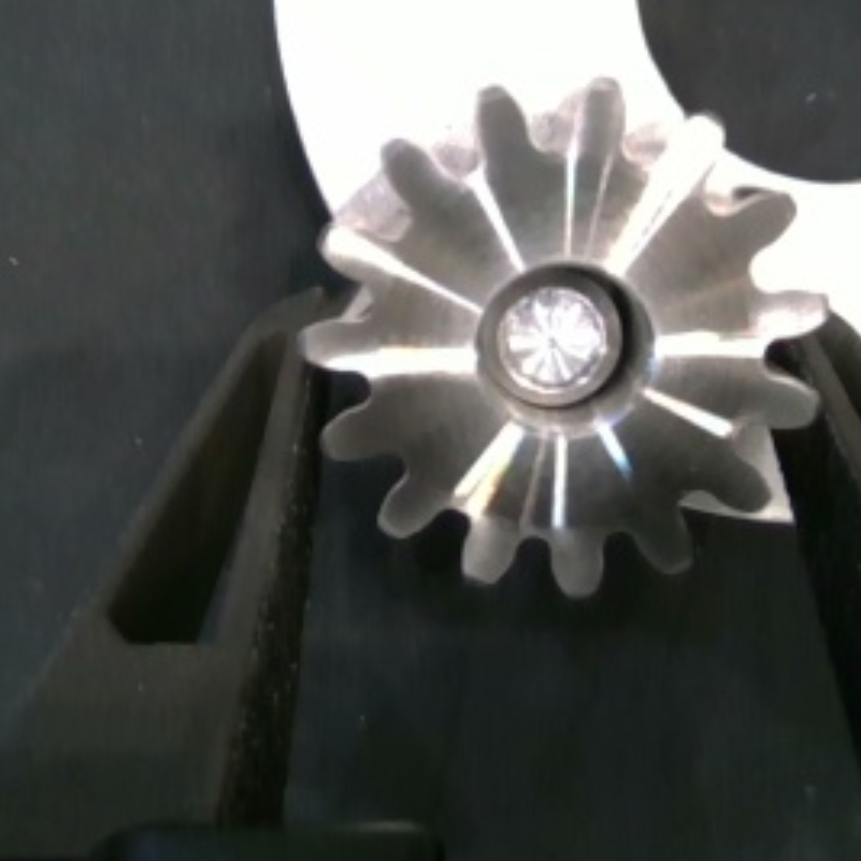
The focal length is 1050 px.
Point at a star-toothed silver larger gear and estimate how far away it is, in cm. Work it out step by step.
Location: (556, 330)
Opposite edges: (536, 537), (603, 81)
Span in pixels = √((603 − 536)² + (537 − 81)²) = 461 px
True span ≈ 4.3 cm
Distance from the camera = focal length × true span ÷ span in pixels = 1050 × 4.3 ÷ 461 = 9.8 cm
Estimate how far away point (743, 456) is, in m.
0.099
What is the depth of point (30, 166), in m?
0.143
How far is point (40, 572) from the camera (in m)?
0.154
